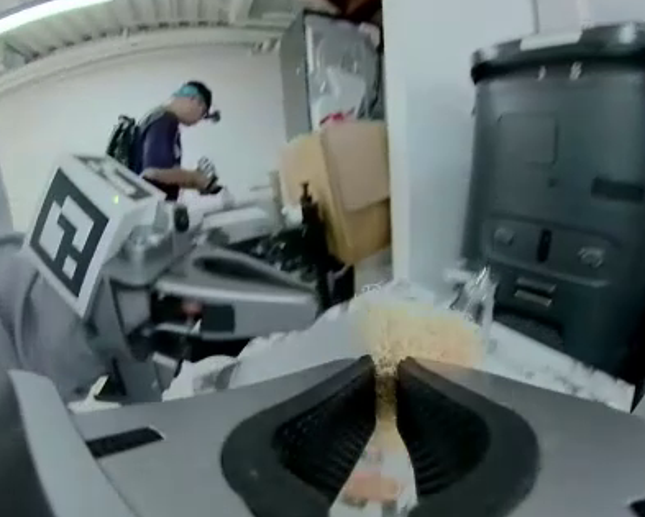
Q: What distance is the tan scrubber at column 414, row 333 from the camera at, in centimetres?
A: around 10.6 centimetres
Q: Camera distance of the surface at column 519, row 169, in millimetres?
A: around 460 millimetres
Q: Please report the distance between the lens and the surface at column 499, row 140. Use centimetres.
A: around 48.7 centimetres
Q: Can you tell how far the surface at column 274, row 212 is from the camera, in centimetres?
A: around 116.9 centimetres
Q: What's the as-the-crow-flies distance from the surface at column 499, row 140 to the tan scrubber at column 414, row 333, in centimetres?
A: around 65.5 centimetres
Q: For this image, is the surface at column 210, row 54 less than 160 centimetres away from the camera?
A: no
